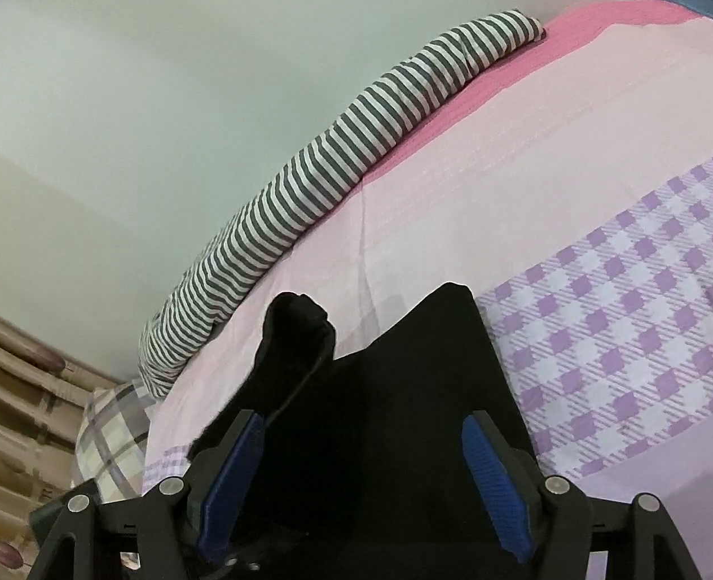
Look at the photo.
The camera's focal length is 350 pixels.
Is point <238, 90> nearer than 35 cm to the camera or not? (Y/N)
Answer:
N
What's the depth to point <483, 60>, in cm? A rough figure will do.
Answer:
Its depth is about 37 cm.
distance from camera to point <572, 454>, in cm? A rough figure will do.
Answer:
The camera is 14 cm from point <572, 454>.
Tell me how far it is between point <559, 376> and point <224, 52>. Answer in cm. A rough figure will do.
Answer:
Best guess: 61 cm.
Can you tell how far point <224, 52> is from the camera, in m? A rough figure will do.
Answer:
The depth is 0.43 m.
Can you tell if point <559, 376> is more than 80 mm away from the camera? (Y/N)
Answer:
Y
